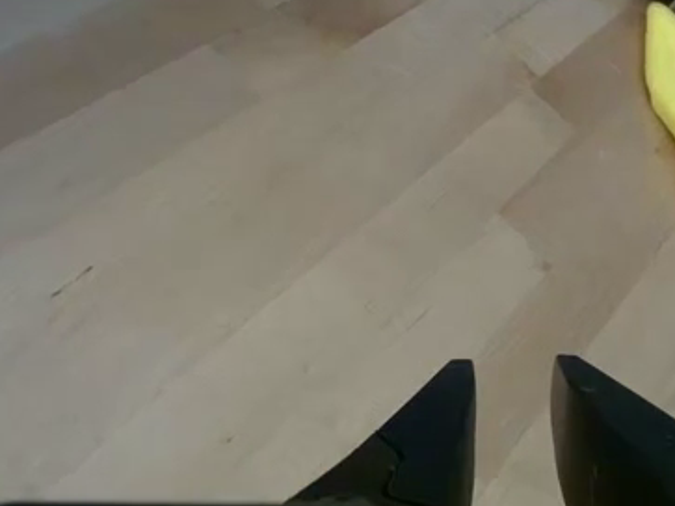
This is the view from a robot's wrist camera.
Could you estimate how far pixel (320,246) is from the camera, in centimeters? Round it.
About 34 centimeters.

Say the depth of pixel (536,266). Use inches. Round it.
About 14 inches.

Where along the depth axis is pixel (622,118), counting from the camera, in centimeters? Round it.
About 43 centimeters.

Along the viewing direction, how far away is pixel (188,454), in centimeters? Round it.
About 28 centimeters.

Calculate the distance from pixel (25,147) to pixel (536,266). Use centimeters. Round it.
About 28 centimeters.

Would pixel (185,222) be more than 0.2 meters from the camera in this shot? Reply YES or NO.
YES.

